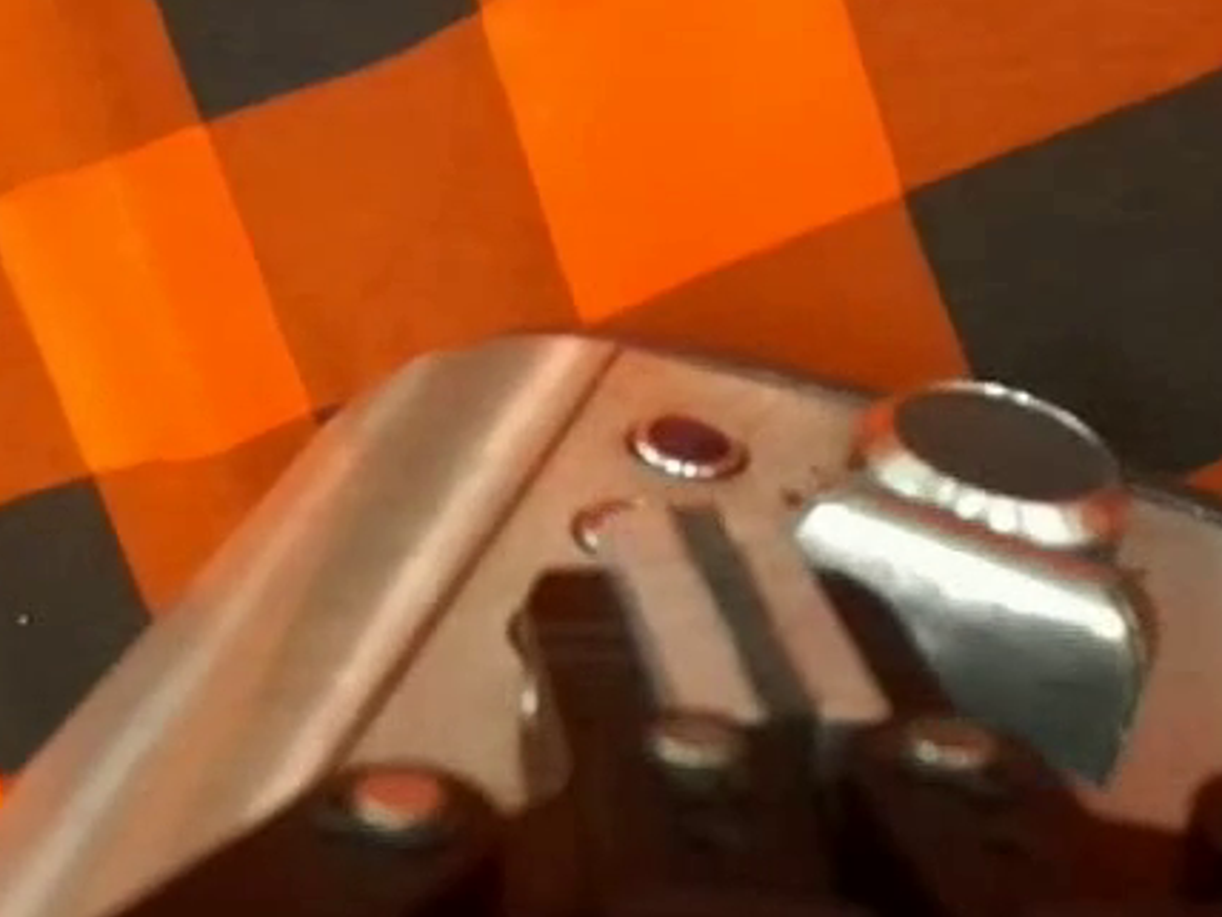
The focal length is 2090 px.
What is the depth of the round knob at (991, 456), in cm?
17.7
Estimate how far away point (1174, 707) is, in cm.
18.2
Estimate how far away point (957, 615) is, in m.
0.18
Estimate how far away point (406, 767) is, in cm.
12.3
